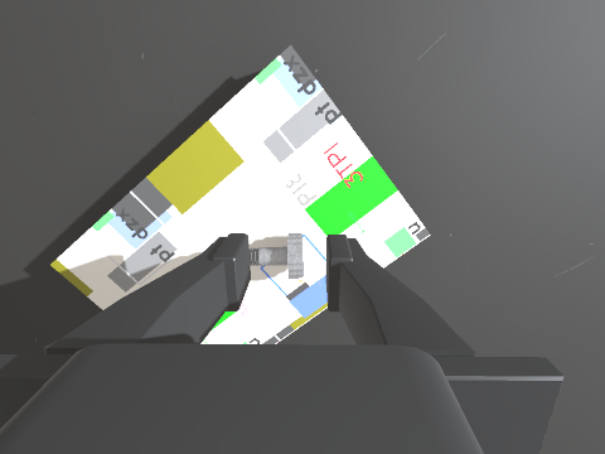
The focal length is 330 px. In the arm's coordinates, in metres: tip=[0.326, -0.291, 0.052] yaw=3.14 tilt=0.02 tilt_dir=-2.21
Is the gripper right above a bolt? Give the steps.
Bolt: at (281, 256)
Spot straight below the gripper: (293, 219)
Error right in the picture ≈ -0.006 m
Error up in the picture ≈ -0.015 m
Picture right, in the arm's axes = (cos(yaw), sin(yaw)) = (cos(3.14), sin(3.14)) = (-1.000, 0.002)
Picture up, in the arm's axes = (-sin(yaw), cos(yaw)) = (-0.002, -1.000)
Move = error right × picture right + error up × picture up = -0.006 × (-1.000, 0.002) + (-0.015) × (-0.002, -1.000) = (0.006, 0.015) m
Target = tip + move = (0.326, -0.291) + (0.006, 0.015) = (0.332, -0.276) m
Distance to move = √(0.006² + 0.015²) = 0.016 m
Lined up (within 0.02 m)? 0.016 < 0.02, so yes
